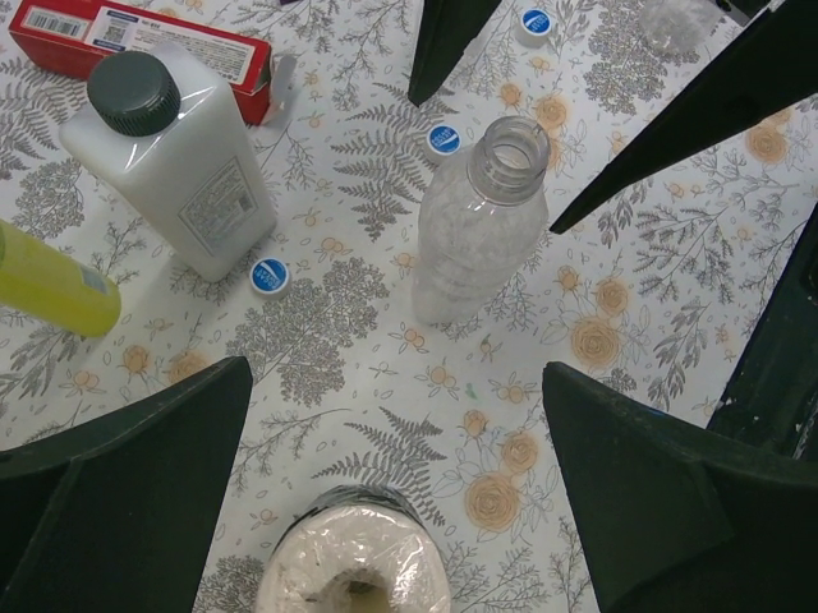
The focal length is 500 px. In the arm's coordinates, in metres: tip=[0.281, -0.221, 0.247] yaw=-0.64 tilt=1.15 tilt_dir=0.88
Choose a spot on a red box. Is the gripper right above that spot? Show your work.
Red box: pixel (67, 35)
Spot straight below the gripper: (366, 419)
Error right in the image ≈ -0.231 m
Error up in the image ≈ 0.275 m
Image right, in the arm's axes = (cos(yaw), sin(yaw)) = (cos(-0.64), sin(-0.64)) = (0.802, -0.597)
Image up, in the arm's axes = (-sin(yaw), cos(yaw)) = (0.597, 0.802)
Move = error right * image right + error up * image up = -0.231 * (0.802, -0.597) + 0.275 * (0.597, 0.802) = (-0.021, 0.358) m
Goal = tip + move = (0.281, -0.221) + (-0.021, 0.358) = (0.260, 0.137) m
Distance to move = sqrt((-0.021)^2 + 0.358^2) = 0.359 m
Lined up (within 0.02 m)? 0.359 >= 0.02, so no
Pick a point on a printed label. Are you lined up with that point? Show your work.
Printed label: pixel (223, 204)
Spot straight below the gripper: (366, 419)
Error right in the image ≈ -0.094 m
Error up in the image ≈ 0.122 m
Image right, in the arm's axes = (cos(yaw), sin(yaw)) = (cos(-0.64), sin(-0.64)) = (0.802, -0.597)
Image up, in the arm's axes = (-sin(yaw), cos(yaw)) = (0.597, 0.802)
Move = error right * image right + error up * image up = -0.094 * (0.802, -0.597) + 0.122 * (0.597, 0.802) = (-0.003, 0.154) m
Goal = tip + move = (0.281, -0.221) + (-0.003, 0.154) = (0.278, -0.067) m
Distance to move = sqrt((-0.003)^2 + 0.154^2) = 0.154 m
Lined up (within 0.02 m)? 0.154 >= 0.02, so no
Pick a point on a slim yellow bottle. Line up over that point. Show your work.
Slim yellow bottle: pixel (44, 284)
Spot straight below the gripper: (366, 419)
Error right in the image ≈ -0.189 m
Error up in the image ≈ 0.068 m
Image right, in the arm's axes = (cos(yaw), sin(yaw)) = (cos(-0.64), sin(-0.64)) = (0.802, -0.597)
Image up, in the arm's axes = (-sin(yaw), cos(yaw)) = (0.597, 0.802)
Move = error right * image right + error up * image up = -0.189 * (0.802, -0.597) + 0.068 * (0.597, 0.802) = (-0.111, 0.167) m
Goal = tip + move = (0.281, -0.221) + (-0.111, 0.167) = (0.170, -0.054) m
Distance to move = sqrt((-0.111)^2 + 0.167^2) = 0.201 m
Lined up before the move (within 0.02 m)? 0.201 >= 0.02, so no
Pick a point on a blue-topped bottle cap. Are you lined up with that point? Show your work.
Blue-topped bottle cap: pixel (269, 273)
Spot straight below the gripper: (366, 419)
Error right in the image ≈ -0.075 m
Error up in the image ≈ 0.102 m
Image right, in the arm's axes = (cos(yaw), sin(yaw)) = (cos(-0.64), sin(-0.64)) = (0.802, -0.597)
Image up, in the arm's axes = (-sin(yaw), cos(yaw)) = (0.597, 0.802)
Move = error right * image right + error up * image up = -0.075 * (0.802, -0.597) + 0.102 * (0.597, 0.802) = (0.001, 0.127) m
Goal = tip + move = (0.281, -0.221) + (0.001, 0.127) = (0.282, -0.094) m
Distance to move = sqrt(0.001^2 + 0.127^2) = 0.127 m
Lined up (within 0.02 m)? 0.127 >= 0.02, so no
